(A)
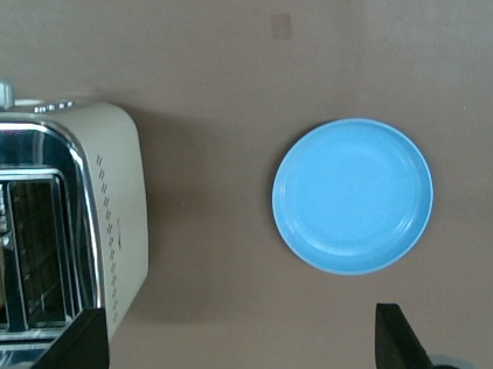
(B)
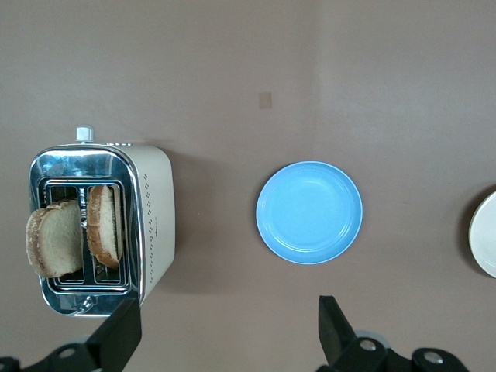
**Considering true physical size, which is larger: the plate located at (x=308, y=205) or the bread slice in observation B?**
The plate.

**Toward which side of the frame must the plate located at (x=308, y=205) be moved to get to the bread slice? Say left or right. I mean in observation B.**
Left.

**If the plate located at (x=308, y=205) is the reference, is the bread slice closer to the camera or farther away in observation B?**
Closer.

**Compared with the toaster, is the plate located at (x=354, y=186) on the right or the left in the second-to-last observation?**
Right.

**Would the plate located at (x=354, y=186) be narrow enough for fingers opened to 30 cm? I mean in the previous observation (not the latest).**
Yes.

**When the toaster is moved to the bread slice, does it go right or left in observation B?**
Left.

